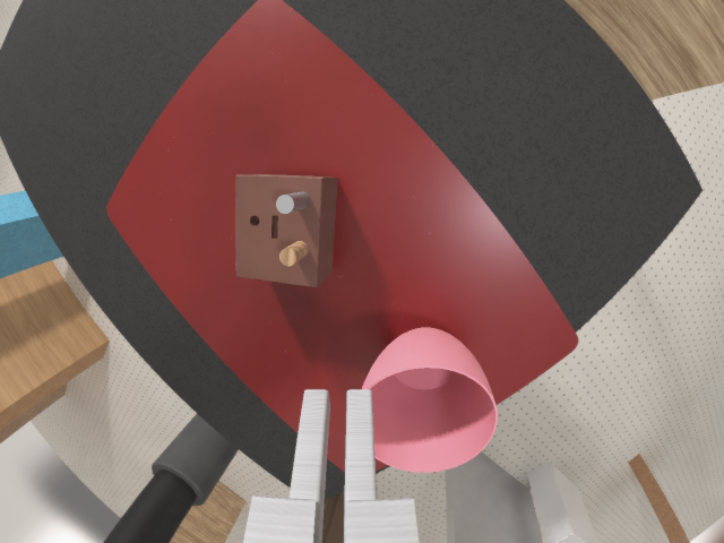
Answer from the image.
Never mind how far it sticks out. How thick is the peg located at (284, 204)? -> roughly 1.0 centimetres
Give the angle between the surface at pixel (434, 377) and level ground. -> roughly 0°
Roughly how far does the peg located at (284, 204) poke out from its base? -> roughly 2.9 centimetres
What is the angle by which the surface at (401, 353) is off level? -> roughly 86°
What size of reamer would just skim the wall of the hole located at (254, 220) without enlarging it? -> roughly 0.7 centimetres
